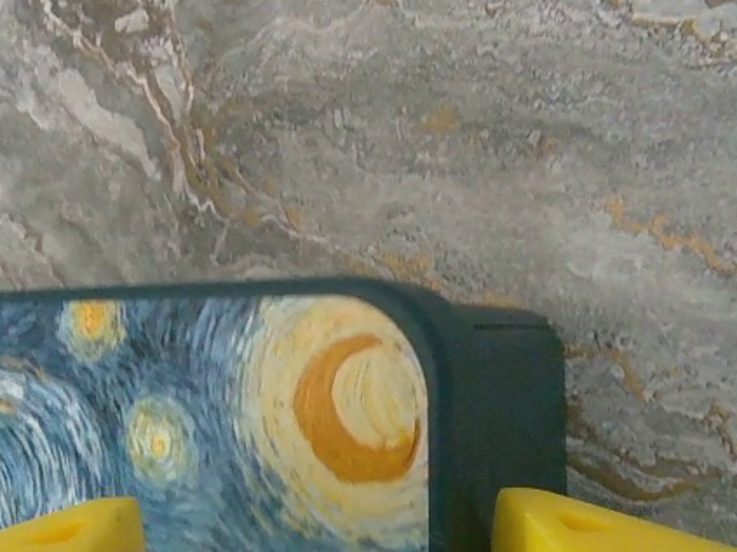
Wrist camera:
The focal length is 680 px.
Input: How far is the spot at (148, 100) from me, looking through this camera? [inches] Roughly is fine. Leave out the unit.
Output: 9
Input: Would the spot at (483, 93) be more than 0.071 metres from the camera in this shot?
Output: Yes.
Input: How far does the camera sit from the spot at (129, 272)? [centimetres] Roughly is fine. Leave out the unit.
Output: 22
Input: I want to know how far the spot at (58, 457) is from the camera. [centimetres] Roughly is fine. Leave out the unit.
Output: 12
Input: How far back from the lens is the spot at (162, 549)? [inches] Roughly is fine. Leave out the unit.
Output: 4
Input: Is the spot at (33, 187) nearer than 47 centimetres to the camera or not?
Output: Yes.
